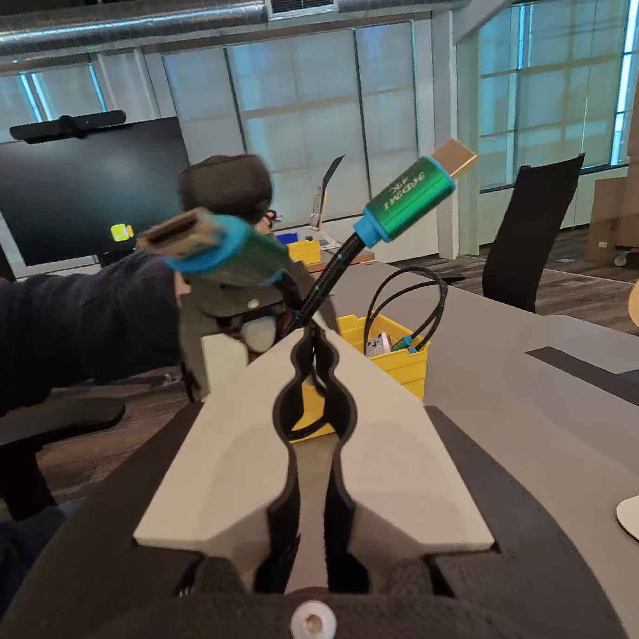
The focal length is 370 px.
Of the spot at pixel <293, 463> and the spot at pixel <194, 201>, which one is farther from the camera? spot at pixel <194, 201>
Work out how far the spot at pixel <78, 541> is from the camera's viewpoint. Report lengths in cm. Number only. 6
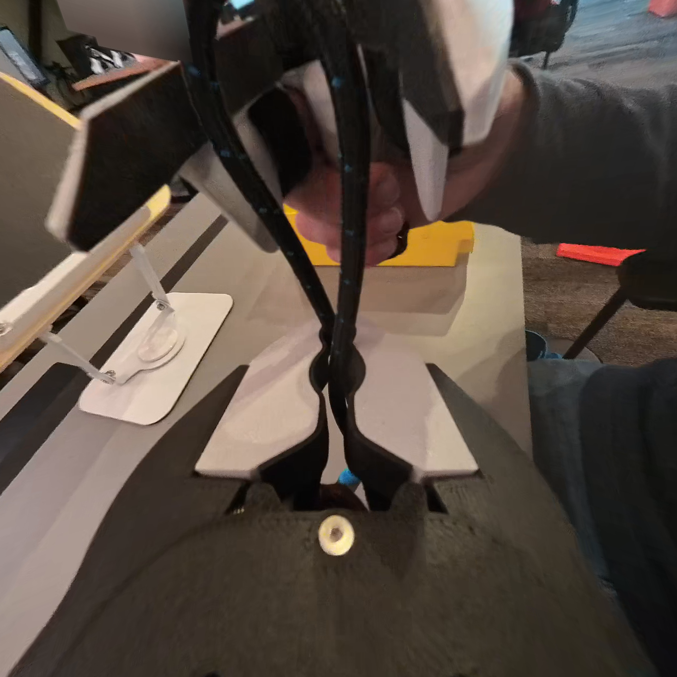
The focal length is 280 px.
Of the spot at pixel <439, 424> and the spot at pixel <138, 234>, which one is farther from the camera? spot at pixel <138, 234>
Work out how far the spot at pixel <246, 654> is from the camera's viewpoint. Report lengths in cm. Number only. 4
